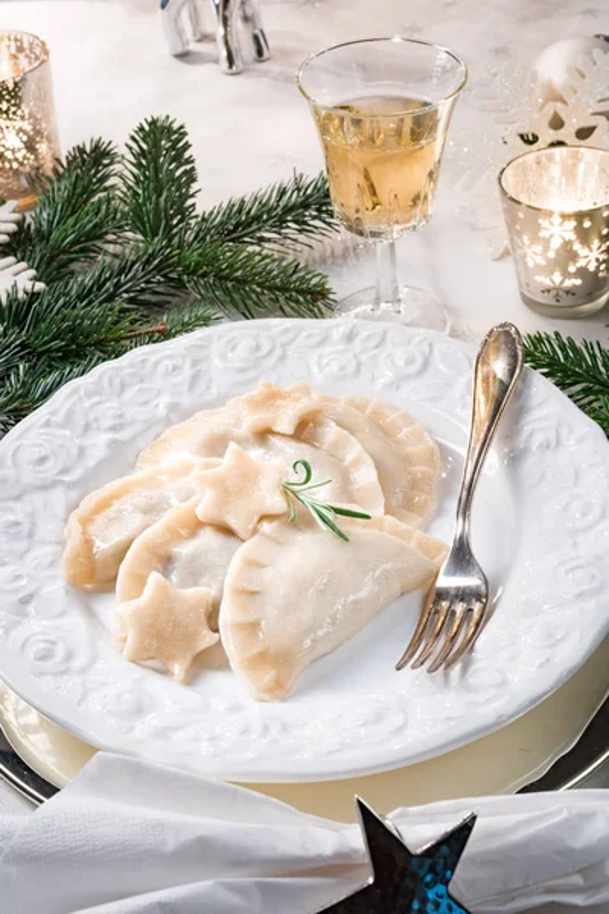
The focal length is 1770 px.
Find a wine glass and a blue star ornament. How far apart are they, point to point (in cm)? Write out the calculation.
Wine glass: pixel (385, 153), depth: about 90.7 cm
Blue star ornament: pixel (405, 872), depth: about 60.8 cm
Gap across the image: about 29.8 cm
Depth gap = 90.7 - 60.8 = 29.9 cm
Total distance = sqrt(gap across the image^2 + depth gap^2) = sqrt(29.8^2 + 29.9^2) = 42.2 cm
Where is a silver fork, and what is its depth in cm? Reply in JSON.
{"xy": [460, 564], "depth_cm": 76.9}
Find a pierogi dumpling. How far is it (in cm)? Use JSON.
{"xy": [314, 593], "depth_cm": 74.0}
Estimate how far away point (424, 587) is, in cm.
76.3
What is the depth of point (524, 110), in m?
1.03
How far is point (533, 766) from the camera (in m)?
0.69
